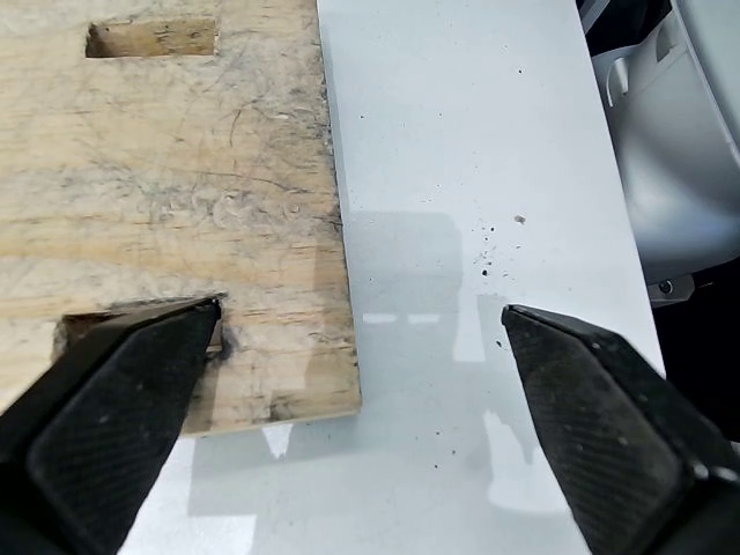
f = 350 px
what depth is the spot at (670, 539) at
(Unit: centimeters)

Depth: 11.3 cm.

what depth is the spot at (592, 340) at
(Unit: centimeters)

Depth: 8.9 cm.

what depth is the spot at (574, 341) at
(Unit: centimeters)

Depth: 8.8 cm.

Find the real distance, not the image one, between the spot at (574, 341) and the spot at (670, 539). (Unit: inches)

Estimated: 3.4 in.

